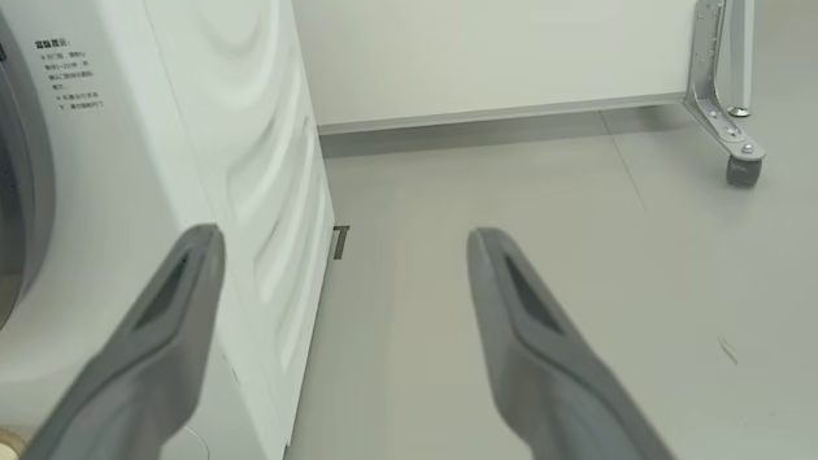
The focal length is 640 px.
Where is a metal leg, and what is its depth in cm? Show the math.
Location: (705, 107)
Endpoints: (693, 17), (741, 185)
Apparent size = √((741 − 693)² + (185 − 17)²) = 175 px
Real size ≈ 24.5 cm
Depth = focal length × real size / apparent size = 640 × 24.5 / 175 = 89.6 cm
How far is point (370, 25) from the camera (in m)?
0.95
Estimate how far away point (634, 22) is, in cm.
90.1
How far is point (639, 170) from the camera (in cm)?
92.9
